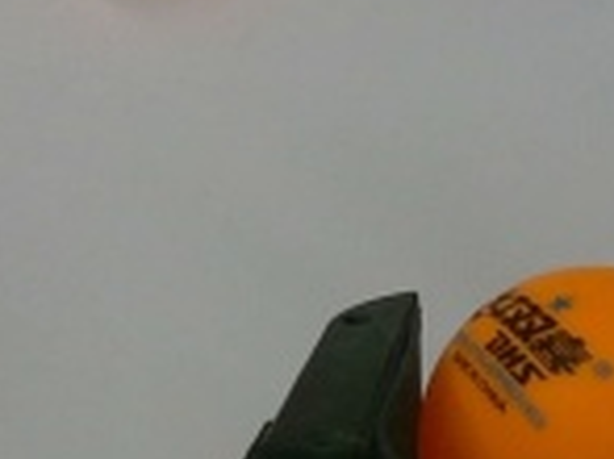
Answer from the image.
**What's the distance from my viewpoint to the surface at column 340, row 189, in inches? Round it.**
8 inches or so.

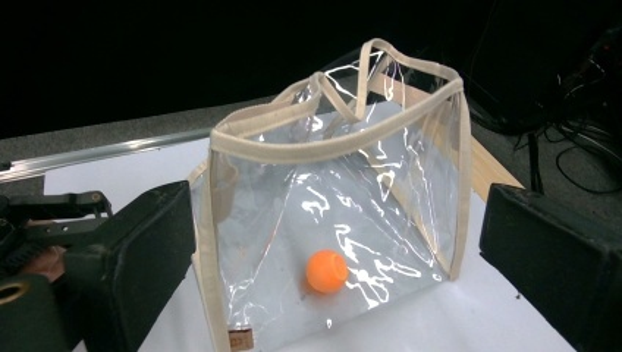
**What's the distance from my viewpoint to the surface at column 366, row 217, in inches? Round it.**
15 inches or so.

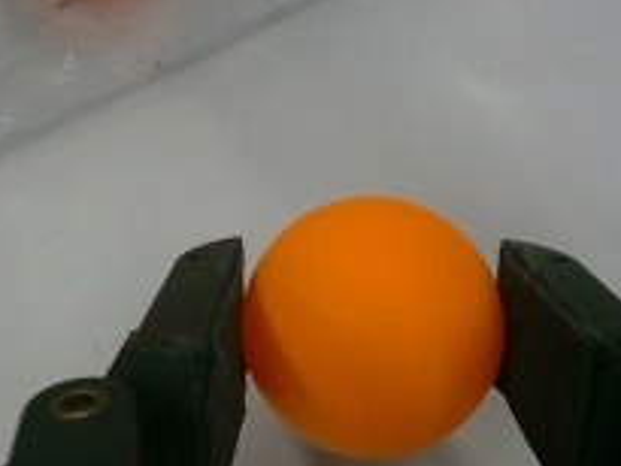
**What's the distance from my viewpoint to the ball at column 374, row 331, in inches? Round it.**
3 inches or so.

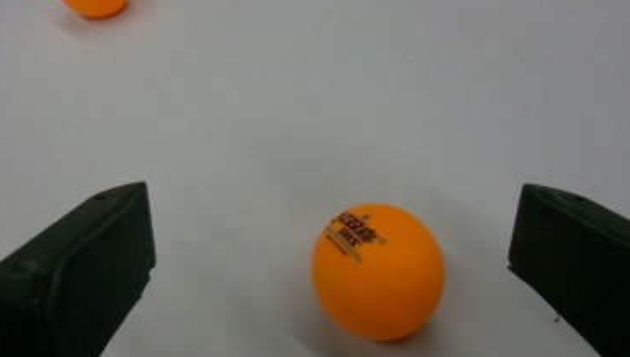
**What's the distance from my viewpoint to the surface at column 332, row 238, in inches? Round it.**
4 inches or so.

